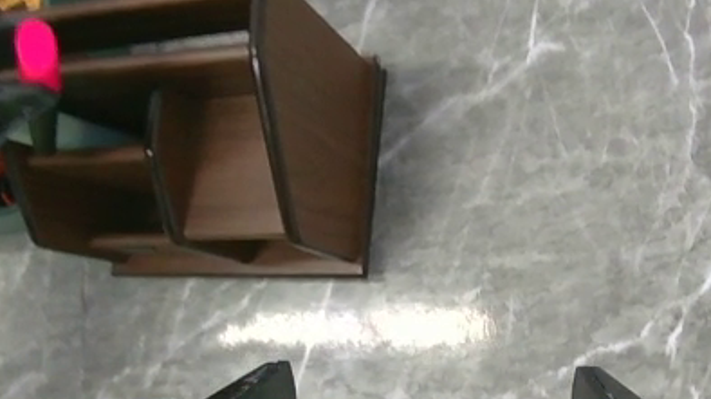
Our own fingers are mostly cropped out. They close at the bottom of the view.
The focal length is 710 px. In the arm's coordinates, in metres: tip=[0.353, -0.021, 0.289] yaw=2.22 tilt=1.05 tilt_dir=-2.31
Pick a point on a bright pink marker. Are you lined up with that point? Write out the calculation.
Bright pink marker: pixel (36, 47)
Where the gripper would land, going straight down: (596, 390)
Error right in the image ~ -0.219 m
Error up in the image ~ 0.150 m
Image right, in the arm's axes = (cos(yaw), sin(yaw)) = (cos(2.22), sin(2.22)) = (-0.605, 0.797)
Image up, in the arm's axes = (-sin(yaw), cos(yaw)) = (-0.797, -0.605)
Move = error right * image right + error up * image up = -0.219 * (-0.605, 0.797) + 0.150 * (-0.797, -0.605) = (0.013, -0.265) m
Goal = tip + move = (0.353, -0.021) + (0.013, -0.265) = (0.366, -0.286) m
Distance to move = sqrt(0.013**2 + (-0.265)**2) = 0.265 m
Lined up (within 0.02 m)? 0.265 >= 0.02, so no
